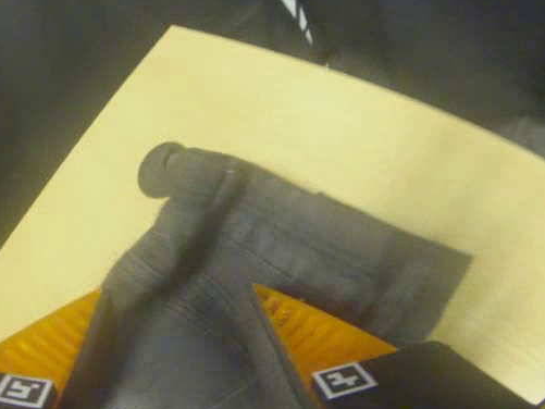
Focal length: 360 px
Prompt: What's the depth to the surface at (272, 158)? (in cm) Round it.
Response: 25

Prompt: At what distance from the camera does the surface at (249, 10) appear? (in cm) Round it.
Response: 52

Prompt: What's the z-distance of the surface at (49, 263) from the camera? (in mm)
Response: 311

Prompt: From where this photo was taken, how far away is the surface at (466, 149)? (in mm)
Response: 197

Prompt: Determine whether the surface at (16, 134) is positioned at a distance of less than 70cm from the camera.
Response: yes

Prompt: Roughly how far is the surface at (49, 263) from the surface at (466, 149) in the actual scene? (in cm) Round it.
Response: 38

